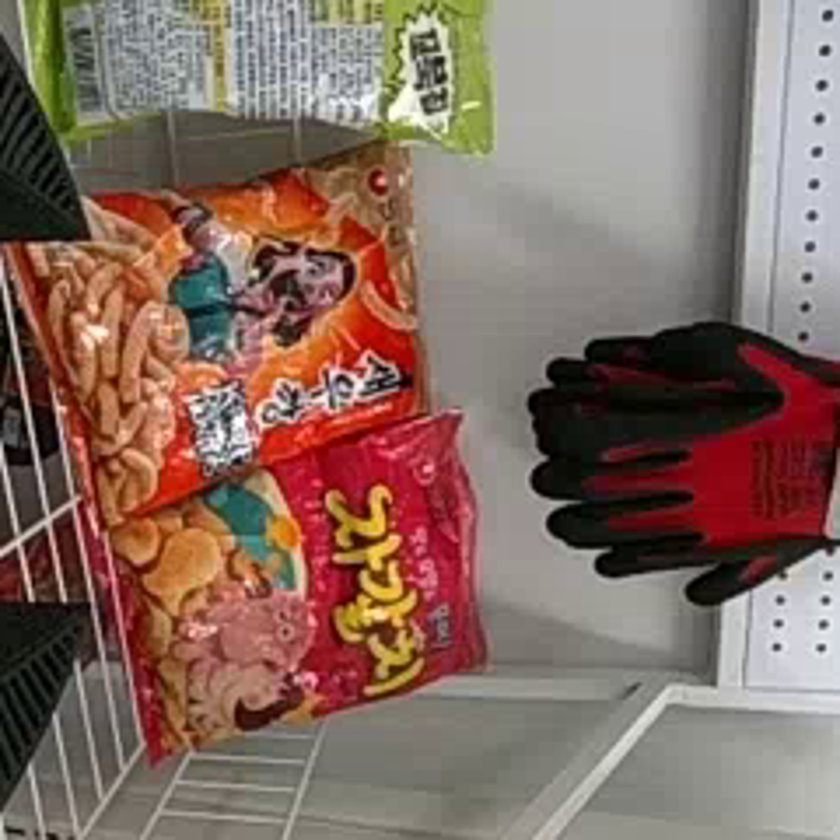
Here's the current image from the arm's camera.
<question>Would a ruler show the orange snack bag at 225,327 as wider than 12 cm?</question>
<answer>yes</answer>
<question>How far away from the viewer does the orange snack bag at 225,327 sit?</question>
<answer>around 38.1 cm</answer>
